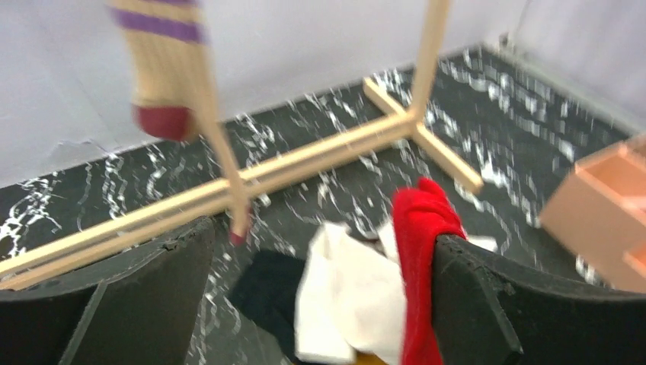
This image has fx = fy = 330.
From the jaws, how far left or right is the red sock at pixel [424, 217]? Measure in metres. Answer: 0.048 metres to the right
